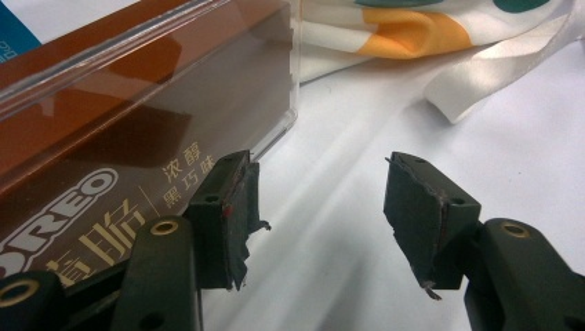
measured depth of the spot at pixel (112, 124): 3.0 inches.
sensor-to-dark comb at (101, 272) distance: Not in this picture.
